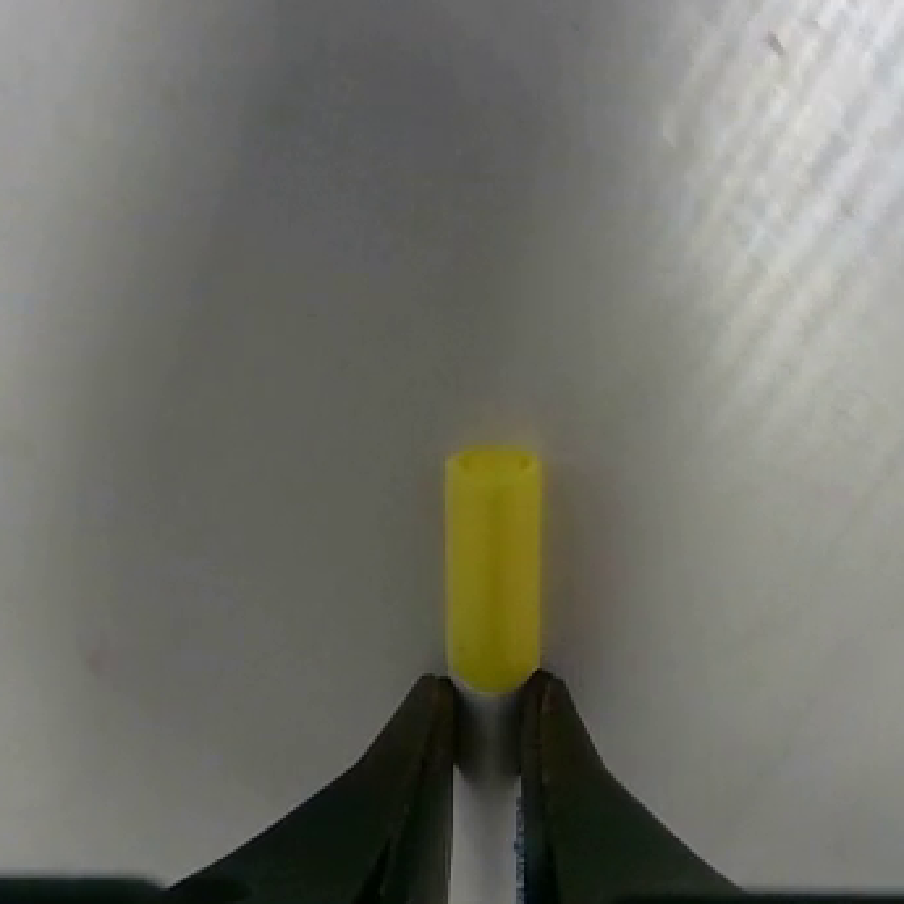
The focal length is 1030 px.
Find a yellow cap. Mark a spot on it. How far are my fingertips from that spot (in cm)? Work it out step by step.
Where the fingertips would meet: at (494, 696), depth ≈ 14.9 cm
Yellow cap: at (493, 486), depth ≈ 12.6 cm
Ahead = object depth - fingertip depth = 12.6 - 14.9 = -2.3 cm
Right of the fingertips ≈ 0.1 cm
Down from the fingertips ≈ -2.8 cm
Distance = √(ahead² + right² + down²) = √((-2.3)² + 0.1² + (-2.8)²) = 3.6 cm
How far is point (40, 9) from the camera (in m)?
0.113
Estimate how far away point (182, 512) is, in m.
0.139
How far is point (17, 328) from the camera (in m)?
0.129
